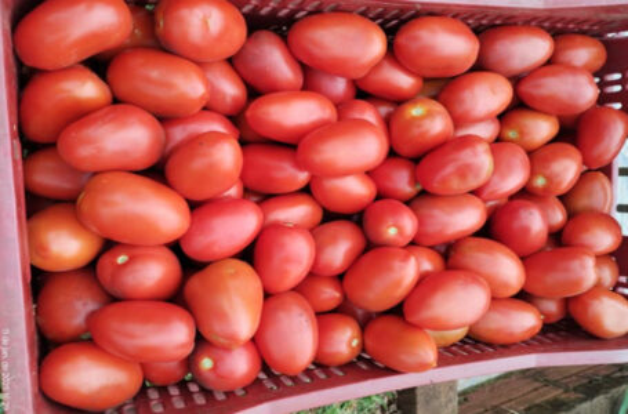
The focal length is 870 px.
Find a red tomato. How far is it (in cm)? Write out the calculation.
Location: (133, 209)
Edges: (79, 198), (189, 221)
Apparent size = √((189 - 79)² + (221 - 198)²) = 112 px
True size ≈ 7.8 cm
Distance from the camera = focal length · true size / apparent size = 870 · 7.8 / 112 = 60.6 cm
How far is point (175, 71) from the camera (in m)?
0.630
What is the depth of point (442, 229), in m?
0.719
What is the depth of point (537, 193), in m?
0.791
